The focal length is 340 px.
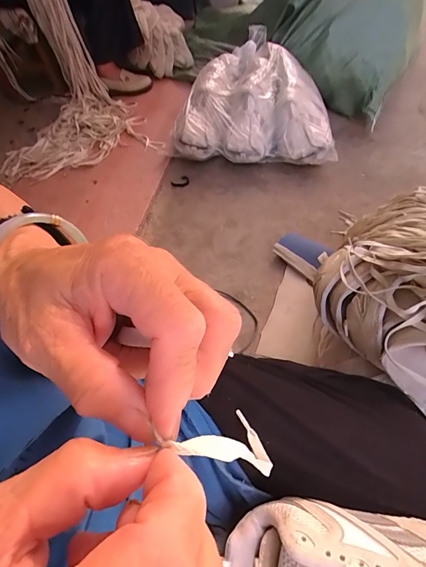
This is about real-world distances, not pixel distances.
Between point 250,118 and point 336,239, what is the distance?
444mm

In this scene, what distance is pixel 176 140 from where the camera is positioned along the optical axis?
1036 mm

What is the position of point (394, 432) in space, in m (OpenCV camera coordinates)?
(0.163, 0.134, 0.305)

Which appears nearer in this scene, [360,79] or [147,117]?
[360,79]

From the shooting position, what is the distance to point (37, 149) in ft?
4.150

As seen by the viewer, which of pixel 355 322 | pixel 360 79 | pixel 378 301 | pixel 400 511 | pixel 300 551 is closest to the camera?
pixel 300 551

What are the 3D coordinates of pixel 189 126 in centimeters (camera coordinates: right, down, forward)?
(-7.1, -47.5, 103.4)

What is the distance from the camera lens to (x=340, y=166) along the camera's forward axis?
1.078 metres

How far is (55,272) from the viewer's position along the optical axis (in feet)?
0.439

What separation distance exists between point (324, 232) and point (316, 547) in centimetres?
80.7

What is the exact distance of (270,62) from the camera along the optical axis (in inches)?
42.40

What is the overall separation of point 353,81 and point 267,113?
0.317m

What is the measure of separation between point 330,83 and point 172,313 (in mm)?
1320

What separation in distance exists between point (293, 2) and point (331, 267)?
52.27 inches

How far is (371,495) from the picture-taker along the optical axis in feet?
0.920

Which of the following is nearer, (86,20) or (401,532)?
(401,532)

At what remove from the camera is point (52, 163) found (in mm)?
1232

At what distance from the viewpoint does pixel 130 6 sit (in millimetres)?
1294

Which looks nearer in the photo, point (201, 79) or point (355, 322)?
point (355, 322)

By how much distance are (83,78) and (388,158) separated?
116.4 centimetres

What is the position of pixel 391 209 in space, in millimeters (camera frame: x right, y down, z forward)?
(305, -126, 581)

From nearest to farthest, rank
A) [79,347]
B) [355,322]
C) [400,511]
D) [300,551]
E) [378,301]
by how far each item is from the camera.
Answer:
1. [79,347]
2. [300,551]
3. [400,511]
4. [378,301]
5. [355,322]

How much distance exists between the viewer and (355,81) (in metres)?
1.062
